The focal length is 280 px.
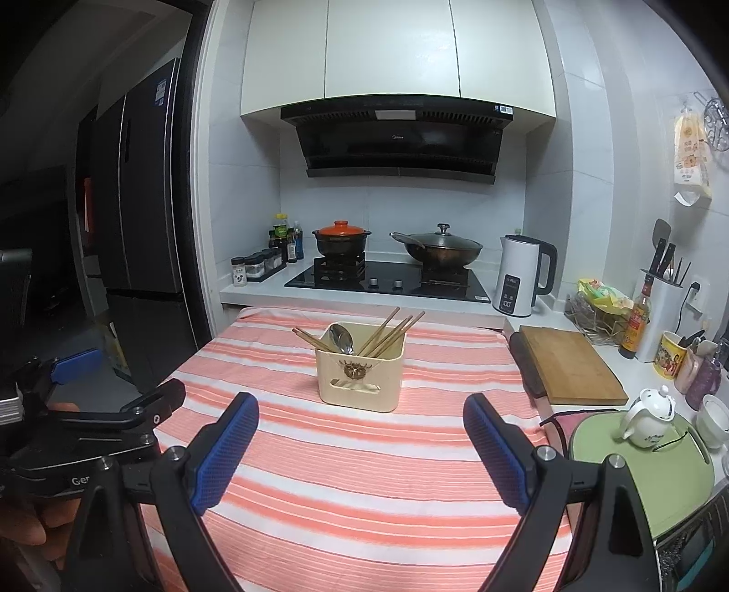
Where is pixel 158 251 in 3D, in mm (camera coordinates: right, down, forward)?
(-847, -267, 930)

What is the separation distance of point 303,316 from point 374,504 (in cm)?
63.7

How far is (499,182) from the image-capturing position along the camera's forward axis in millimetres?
1119

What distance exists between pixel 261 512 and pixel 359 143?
4.171 feet

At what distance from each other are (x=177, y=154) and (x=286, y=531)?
44.25 inches

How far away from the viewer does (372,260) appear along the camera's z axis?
138.1 cm

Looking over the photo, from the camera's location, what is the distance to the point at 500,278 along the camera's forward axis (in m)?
0.80

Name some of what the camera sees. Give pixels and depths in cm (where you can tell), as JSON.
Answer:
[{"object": "pink-and-white striped cloth", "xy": [365, 483], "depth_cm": 37.0}, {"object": "wooden cutting board", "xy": [572, 371], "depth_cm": 47.2}, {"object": "teapot", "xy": [647, 416]}, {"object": "metal spoon", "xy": [342, 339], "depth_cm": 57.6}, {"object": "cream utensil holder", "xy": [361, 380], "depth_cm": 49.8}]

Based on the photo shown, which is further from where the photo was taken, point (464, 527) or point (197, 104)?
point (197, 104)

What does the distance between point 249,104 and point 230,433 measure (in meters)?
1.27

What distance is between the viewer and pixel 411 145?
39.90 inches

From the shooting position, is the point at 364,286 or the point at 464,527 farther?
the point at 364,286

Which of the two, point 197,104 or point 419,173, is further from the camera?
point 419,173

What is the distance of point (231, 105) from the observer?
808 mm

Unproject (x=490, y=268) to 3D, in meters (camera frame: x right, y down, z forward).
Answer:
(0.648, -0.233, 1.277)

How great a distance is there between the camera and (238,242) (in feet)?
3.52

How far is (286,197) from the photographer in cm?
137.4

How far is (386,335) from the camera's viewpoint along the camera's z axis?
57.6 cm
